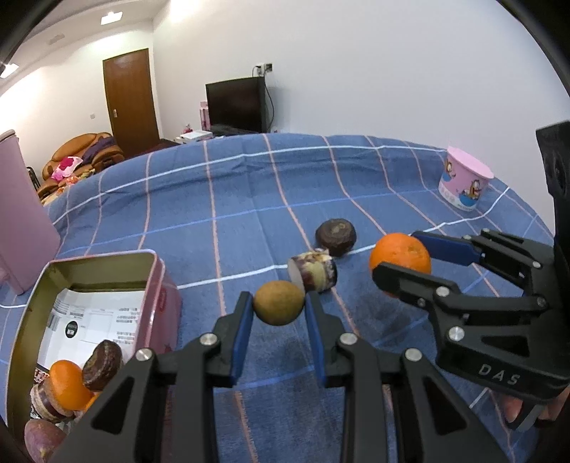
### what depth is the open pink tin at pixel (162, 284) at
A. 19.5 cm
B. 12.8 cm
B

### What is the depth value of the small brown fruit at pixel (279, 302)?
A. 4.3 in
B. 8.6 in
A

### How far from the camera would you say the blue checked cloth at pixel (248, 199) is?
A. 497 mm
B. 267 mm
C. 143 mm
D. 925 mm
B

